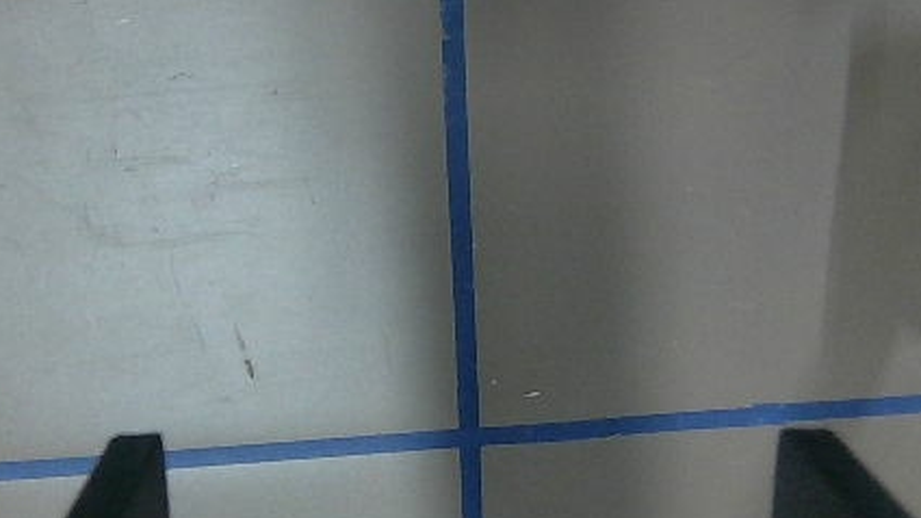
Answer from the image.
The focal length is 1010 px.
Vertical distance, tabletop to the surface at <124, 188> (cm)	0.0
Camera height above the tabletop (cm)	43.8
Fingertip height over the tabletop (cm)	29.5
